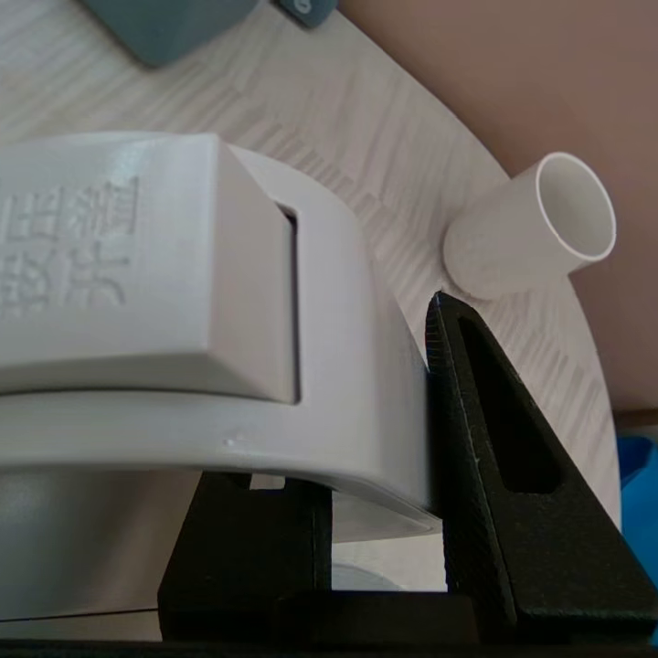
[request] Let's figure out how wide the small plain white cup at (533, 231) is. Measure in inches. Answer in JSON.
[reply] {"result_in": 2.8}
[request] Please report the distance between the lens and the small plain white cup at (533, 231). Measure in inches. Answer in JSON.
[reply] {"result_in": 14.7}
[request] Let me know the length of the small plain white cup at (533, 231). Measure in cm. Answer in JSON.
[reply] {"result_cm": 11.6}
